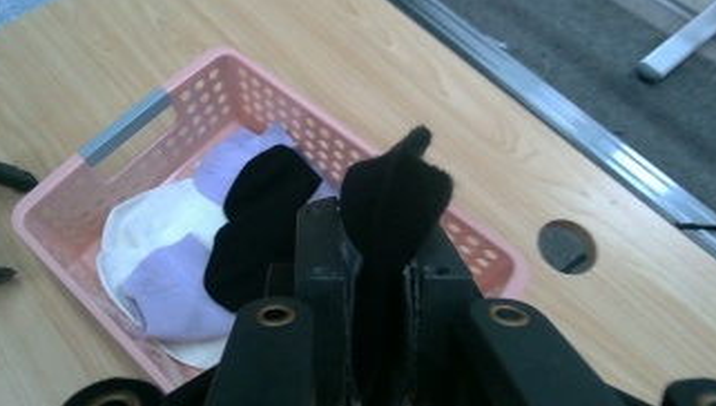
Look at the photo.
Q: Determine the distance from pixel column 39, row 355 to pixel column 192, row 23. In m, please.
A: Roughly 0.350 m
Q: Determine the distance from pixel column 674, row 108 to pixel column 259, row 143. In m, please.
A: Roughly 1.240 m
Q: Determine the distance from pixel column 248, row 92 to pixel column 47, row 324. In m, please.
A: Roughly 0.248 m
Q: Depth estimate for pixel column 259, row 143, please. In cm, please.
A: Roughly 42.6 cm
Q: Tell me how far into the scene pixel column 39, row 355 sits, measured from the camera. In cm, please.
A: Roughly 35.1 cm
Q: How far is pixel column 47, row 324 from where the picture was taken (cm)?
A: Roughly 36.1 cm
